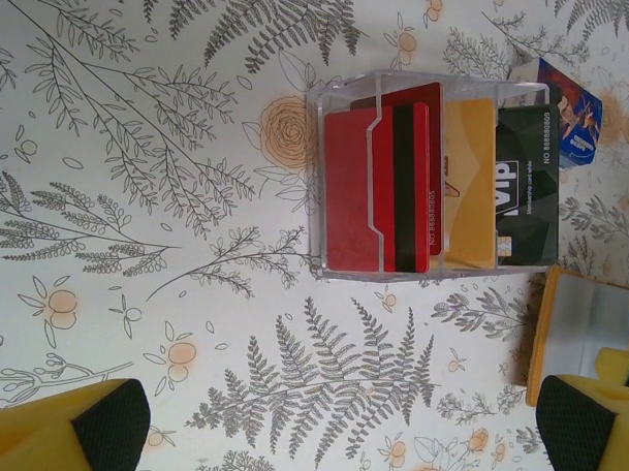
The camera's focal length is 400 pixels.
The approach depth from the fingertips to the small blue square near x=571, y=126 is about 22 centimetres.
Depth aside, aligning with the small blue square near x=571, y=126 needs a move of 17 centimetres to the right and 3 centimetres up.
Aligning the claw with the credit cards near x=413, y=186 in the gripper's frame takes 4 centimetres to the right and 1 centimetre up.
